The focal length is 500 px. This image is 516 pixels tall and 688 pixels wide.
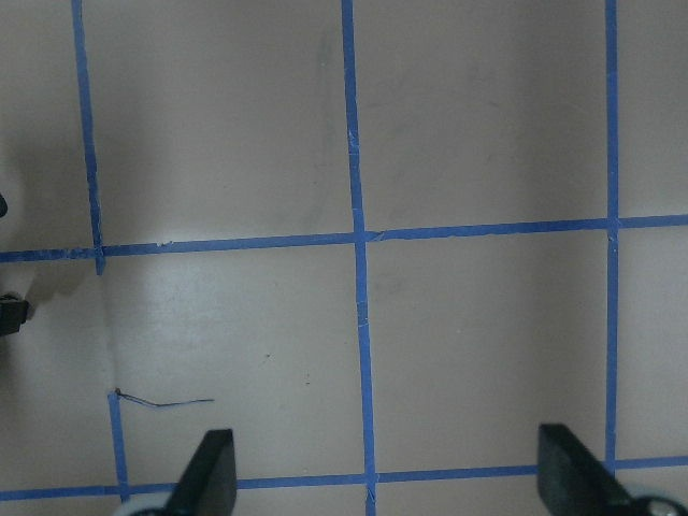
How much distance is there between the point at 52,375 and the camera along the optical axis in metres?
0.49

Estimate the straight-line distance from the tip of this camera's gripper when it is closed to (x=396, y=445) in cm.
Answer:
36.0

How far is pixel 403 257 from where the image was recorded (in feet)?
1.55

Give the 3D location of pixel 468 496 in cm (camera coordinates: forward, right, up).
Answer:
(50.0, 12.2, -23.9)

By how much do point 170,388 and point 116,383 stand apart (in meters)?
0.05

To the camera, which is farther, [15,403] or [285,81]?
[15,403]

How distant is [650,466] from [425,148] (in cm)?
38.7

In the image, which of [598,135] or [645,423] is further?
[645,423]

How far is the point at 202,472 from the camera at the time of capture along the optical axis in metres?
0.12

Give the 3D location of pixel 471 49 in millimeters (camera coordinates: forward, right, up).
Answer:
(451, 113, 188)

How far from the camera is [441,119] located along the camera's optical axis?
1.503 feet

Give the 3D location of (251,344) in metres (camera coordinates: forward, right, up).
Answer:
(0.483, -0.092, -0.083)

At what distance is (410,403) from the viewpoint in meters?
0.49

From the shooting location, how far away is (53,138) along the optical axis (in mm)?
460

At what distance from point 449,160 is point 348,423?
27.1 centimetres

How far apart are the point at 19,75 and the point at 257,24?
22.3 cm

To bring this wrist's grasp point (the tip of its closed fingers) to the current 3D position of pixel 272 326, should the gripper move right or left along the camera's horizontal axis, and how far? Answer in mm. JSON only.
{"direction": "left", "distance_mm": 83}

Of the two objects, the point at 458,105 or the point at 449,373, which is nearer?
the point at 458,105

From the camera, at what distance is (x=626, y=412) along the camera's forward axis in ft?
1.61

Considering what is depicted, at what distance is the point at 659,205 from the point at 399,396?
0.999ft

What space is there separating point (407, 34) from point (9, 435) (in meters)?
0.55

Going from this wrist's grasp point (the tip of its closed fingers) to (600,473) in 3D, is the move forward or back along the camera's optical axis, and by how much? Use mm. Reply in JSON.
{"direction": "back", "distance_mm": 45}

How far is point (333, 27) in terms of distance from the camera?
449mm

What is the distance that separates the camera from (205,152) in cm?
46.2

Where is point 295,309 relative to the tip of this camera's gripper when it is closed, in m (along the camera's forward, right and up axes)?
(0.319, -0.061, 0.009)
